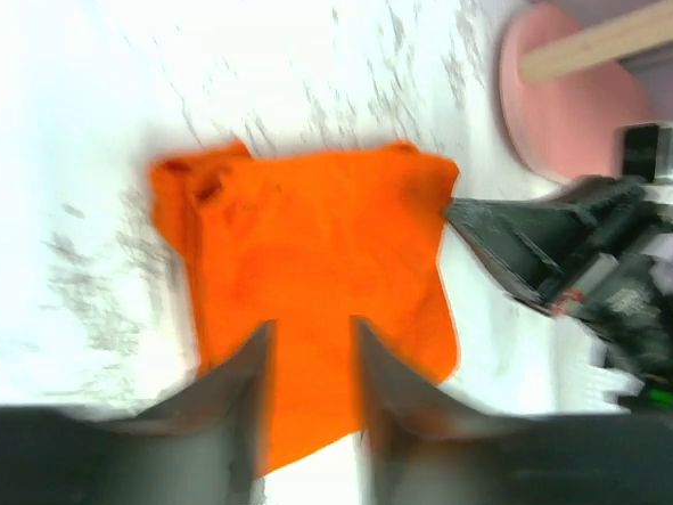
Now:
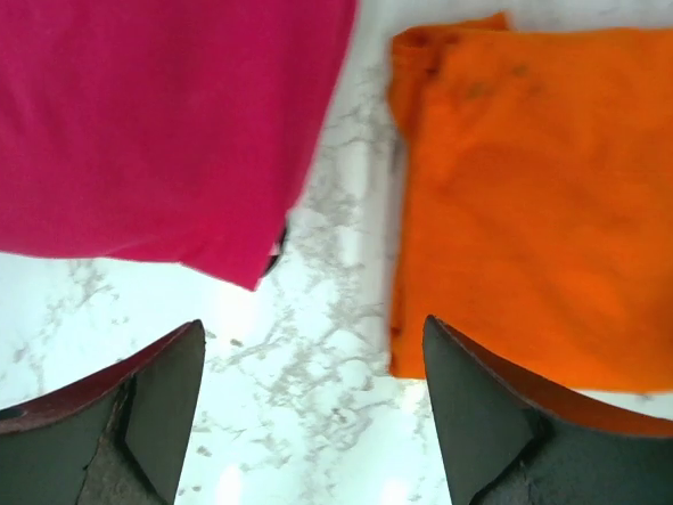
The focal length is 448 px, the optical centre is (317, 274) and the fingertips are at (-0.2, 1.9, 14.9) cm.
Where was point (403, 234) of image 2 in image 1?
[201, 345]
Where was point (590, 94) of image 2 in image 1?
[323, 198]
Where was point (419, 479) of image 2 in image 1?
out of view
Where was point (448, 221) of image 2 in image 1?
[243, 320]
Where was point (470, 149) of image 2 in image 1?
[248, 254]
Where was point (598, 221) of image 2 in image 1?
[348, 289]
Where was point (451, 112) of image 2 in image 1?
[227, 227]
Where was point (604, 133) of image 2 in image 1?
[336, 225]
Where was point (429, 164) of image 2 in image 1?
[216, 274]
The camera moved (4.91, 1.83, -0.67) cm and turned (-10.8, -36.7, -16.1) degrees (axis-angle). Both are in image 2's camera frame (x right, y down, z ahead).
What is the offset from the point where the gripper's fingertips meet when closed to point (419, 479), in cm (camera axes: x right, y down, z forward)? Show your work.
Match in image 1: out of view, so can't triangulate
Depth by eye ≈ 31.9 cm
Right of the camera ≈ 7.4 cm
Down from the camera ≈ 14.7 cm
Offset = (right, down, depth) − fingertips = (7.4, 14.7, 31.9) − (-0.2, 1.9, 14.9) = (7.6, 12.8, 17.0) cm
Would closing now pinch that exact spot? no
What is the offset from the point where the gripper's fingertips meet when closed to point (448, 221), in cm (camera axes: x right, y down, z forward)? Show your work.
Match in image 1: (243, 320)
Lens distortion: small
With the camera's turn undone = (243, 320) rotated by (10.8, 36.7, 16.1) degrees = (547, 254)
Disparity in x = 547 − 448 = 99 px
Pixels from centre = 547 − 317 = 230 px
Depth = (focal length × move right − pixels from centre × move ahead) / disparity = (448 × 4.91 − 230 × (-0.67)) / 99 = (2199.68 − (-154.1)) / 99 = 2353.78 / 99 = 23.8 cm
Right of the camera = (x − centre x) × depth / focal length = (448 − 317) × 23.8 / 448 = 7.0 cm
Down from the camera = (y − centre y) × depth / focal length = (221 − 274) × 23.8 / 448 = -2.8 cm
Offset = (right, down, depth) − fingertips = (7.0, -2.8, 23.8) − (-0.2, 1.9, 14.9) = (7.2, -4.7, 8.9) cm
Would closing now pinch that exact spot? no
